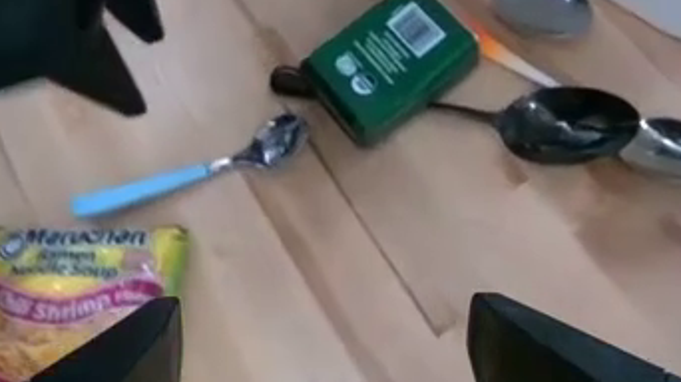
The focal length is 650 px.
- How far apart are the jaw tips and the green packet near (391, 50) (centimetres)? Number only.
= 27.1
